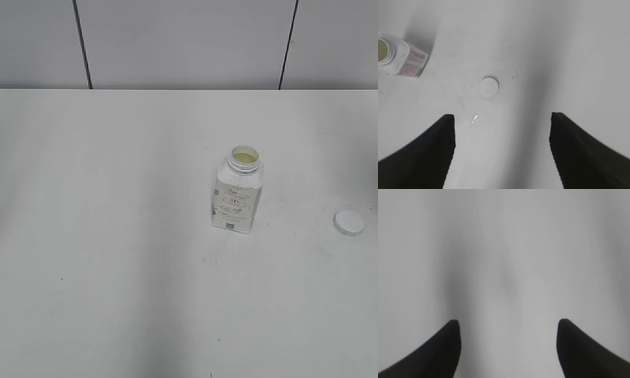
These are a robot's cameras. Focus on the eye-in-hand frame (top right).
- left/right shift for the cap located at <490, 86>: left 22mm
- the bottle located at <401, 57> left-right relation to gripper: left
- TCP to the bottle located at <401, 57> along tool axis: 191mm
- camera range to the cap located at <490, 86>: 390mm
